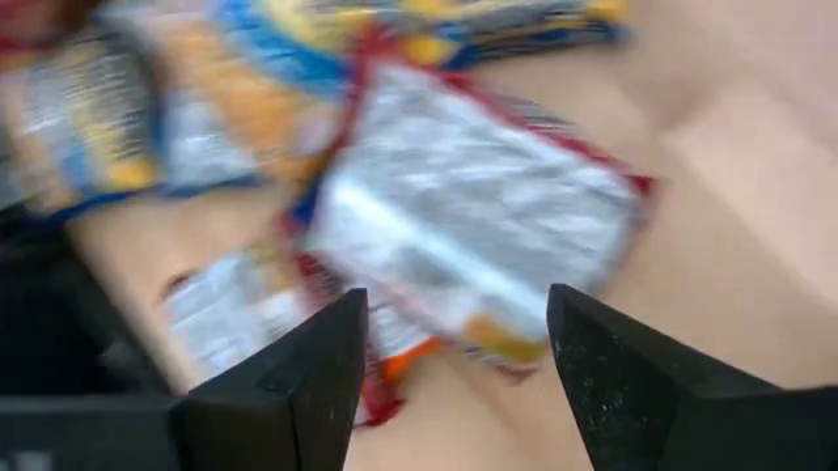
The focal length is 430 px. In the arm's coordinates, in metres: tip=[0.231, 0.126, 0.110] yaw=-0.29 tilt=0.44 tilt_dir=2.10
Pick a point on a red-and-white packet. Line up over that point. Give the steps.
Red-and-white packet: at (473, 236)
Going straight down, the gripper lands at: (503, 265)
Offset right in the picture ≈ -0.014 m
Offset up in the picture ≈ 0.012 m
Picture right, in the arm's axes = (cos(yaw), sin(yaw)) = (cos(-0.29), sin(-0.29)) = (0.958, -0.286)
Picture up, in the arm's axes = (-sin(yaw), cos(yaw)) = (0.286, 0.958)
Move = offset right × picture right + offset up × picture up = -0.014 × (0.958, -0.286) + 0.012 × (0.286, 0.958) = (-0.010, 0.015) m
New position = tip + move = (0.231, 0.126) + (-0.010, 0.015) = (0.221, 0.141) m
Distance to move = √((-0.010)² + 0.015²) = 0.018 m
Already lined up (within 0.02 m)? 0.018 < 0.02, so yes
